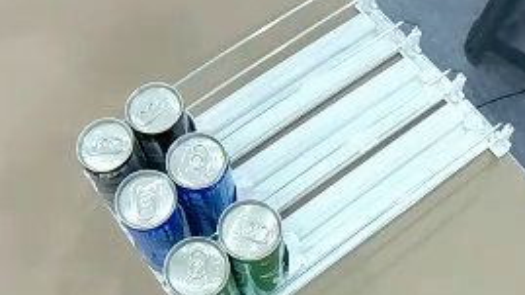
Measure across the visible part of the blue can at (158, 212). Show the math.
Physical size ≈ 4.6 cm
Endpoints: (129, 232), (176, 201)
Apparent size = √((176 - 129)² + (232 - 201)²) = 56 px
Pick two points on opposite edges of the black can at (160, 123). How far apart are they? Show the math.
Physical size ≈ 4.8 cm
Endpoints: (135, 136), (183, 112)
Apparent size = √((183 - 135)² + (136 - 112)²) = 54 px
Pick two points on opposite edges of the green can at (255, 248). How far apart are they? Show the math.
Physical size ≈ 4.5 cm
Endpoints: (229, 255), (284, 242)
Apparent size = √((284 - 229)² + (255 - 242)²) = 57 px
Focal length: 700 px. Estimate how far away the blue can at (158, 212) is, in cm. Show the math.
Distance = focal length × physical size / apparent size = 700 × 4.6 / 56 = 57.5 cm
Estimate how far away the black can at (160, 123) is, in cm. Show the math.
Distance = focal length × physical size / apparent size = 700 × 4.8 / 54 = 62.2 cm
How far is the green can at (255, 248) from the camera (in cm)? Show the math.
Distance = focal length × physical size / apparent size = 700 × 4.5 / 57 = 55.3 cm
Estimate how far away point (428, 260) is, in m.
0.70
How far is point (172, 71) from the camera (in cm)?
75.5
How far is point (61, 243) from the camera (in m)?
0.67
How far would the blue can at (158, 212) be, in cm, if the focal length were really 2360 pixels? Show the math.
Distance = focal length × physical size / apparent size = 2360 × 4.6 / 56 = 193.9 cm
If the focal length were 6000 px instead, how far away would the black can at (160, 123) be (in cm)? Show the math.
Distance = focal length × physical size / apparent size = 6000 × 4.8 / 54 = 533.3 cm
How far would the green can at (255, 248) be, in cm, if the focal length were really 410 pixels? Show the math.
Distance = focal length × physical size / apparent size = 410 × 4.5 / 57 = 32.4 cm
